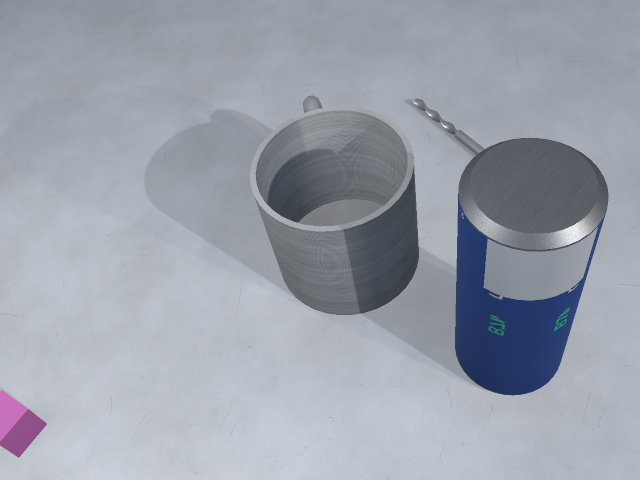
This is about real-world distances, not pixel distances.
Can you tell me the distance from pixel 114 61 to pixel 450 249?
1.036 feet

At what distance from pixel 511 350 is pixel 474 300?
0.111 ft

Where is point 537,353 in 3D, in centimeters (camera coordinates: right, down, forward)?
(9.6, 5.0, 30.6)

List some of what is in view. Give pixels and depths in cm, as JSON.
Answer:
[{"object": "can", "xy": [523, 259], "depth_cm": 24.7}]

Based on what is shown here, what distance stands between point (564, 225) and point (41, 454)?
0.940 feet

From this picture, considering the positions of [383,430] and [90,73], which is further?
[90,73]

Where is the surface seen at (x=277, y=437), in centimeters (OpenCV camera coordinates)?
(-2.1, 10.0, 35.1)

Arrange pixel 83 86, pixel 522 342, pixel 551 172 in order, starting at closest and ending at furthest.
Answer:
pixel 551 172
pixel 522 342
pixel 83 86

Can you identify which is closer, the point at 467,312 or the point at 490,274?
the point at 490,274

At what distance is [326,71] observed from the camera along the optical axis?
1.661ft

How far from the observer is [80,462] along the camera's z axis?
0.359 meters

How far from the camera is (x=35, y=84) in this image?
547 mm

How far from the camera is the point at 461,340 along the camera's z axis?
1.089 ft

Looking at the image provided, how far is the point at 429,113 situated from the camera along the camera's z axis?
1.513 feet

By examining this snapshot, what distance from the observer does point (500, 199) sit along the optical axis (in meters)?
0.251

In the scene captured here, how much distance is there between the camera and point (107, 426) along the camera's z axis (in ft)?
1.208

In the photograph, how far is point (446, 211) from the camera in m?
0.418
